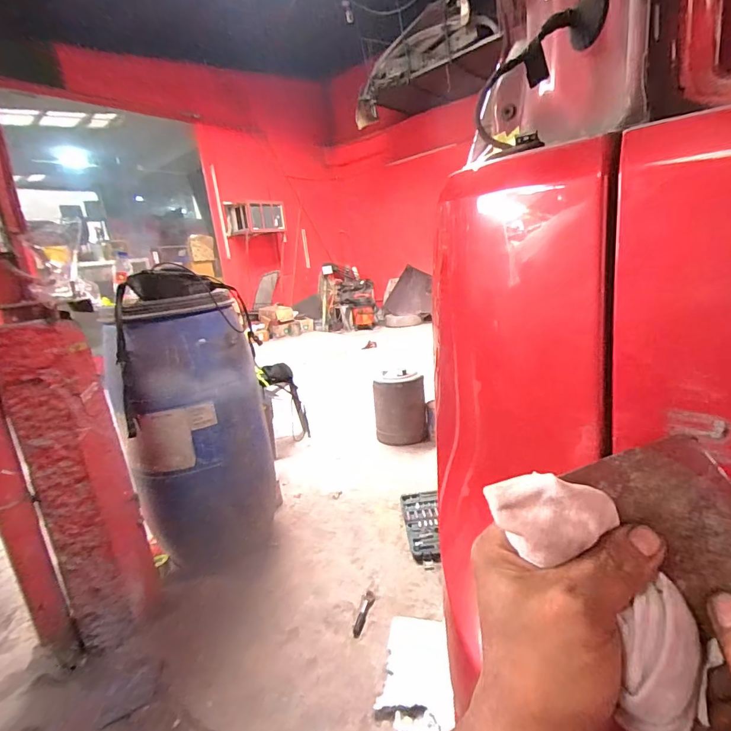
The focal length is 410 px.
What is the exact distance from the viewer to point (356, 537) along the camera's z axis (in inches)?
65.52

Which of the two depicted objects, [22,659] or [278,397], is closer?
[22,659]

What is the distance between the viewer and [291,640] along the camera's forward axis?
3.912 feet

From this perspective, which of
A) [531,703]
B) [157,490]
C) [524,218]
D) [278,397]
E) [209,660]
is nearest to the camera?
[531,703]

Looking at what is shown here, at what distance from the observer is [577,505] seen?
204 millimetres

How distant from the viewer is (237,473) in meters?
1.51

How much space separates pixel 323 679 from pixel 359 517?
0.74 metres

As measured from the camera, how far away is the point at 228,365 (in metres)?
1.44

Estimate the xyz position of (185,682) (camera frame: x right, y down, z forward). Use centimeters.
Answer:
(-47.8, 84.4, 109.2)

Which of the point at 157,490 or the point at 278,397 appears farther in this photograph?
the point at 278,397

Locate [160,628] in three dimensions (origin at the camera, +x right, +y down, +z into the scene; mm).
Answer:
(-631, 807, 1262)

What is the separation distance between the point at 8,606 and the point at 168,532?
54.7 cm

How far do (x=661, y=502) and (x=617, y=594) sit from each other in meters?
0.05

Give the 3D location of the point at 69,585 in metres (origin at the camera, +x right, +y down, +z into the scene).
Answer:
(-0.845, 0.627, 1.169)

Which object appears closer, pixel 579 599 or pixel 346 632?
pixel 579 599

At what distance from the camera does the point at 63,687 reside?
1110mm

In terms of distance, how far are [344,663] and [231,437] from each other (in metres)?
0.76

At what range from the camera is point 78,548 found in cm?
114.1

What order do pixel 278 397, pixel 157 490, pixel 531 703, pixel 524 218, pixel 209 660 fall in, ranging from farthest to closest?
pixel 278 397 > pixel 157 490 > pixel 209 660 > pixel 524 218 > pixel 531 703

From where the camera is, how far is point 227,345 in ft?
4.62

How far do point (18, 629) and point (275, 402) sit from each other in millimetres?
1578

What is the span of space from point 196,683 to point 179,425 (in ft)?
2.30

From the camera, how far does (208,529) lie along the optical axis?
1.49 meters
